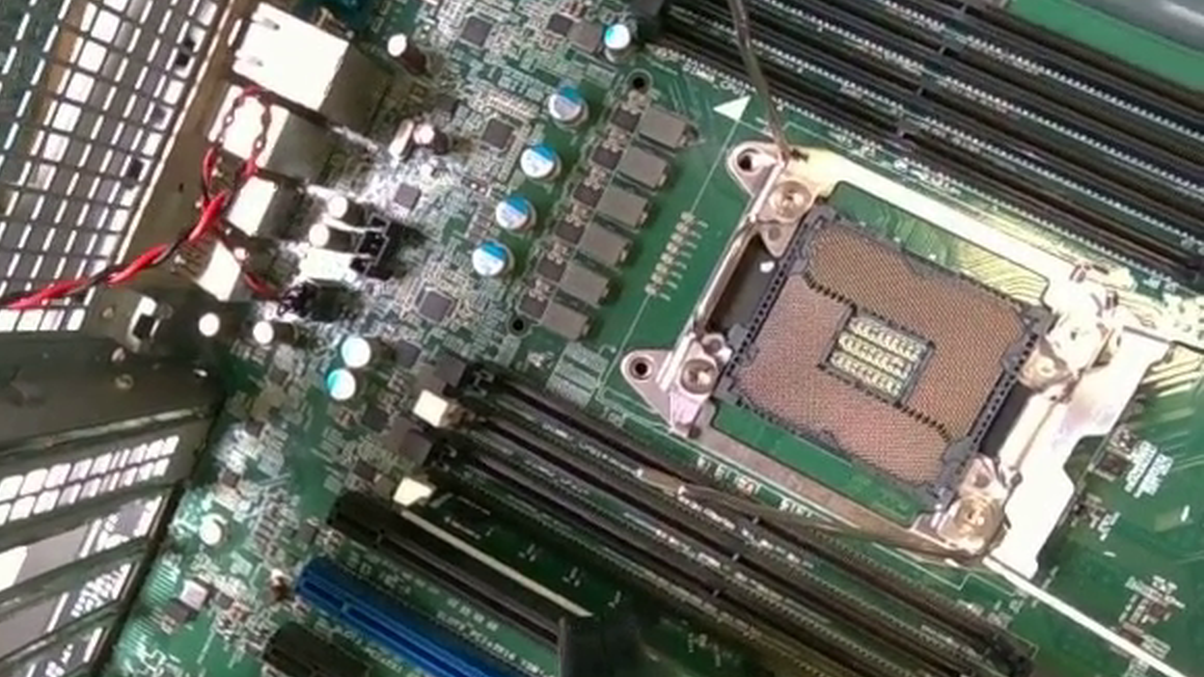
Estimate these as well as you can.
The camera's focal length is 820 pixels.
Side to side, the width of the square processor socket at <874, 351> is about 5.9 centimeters.
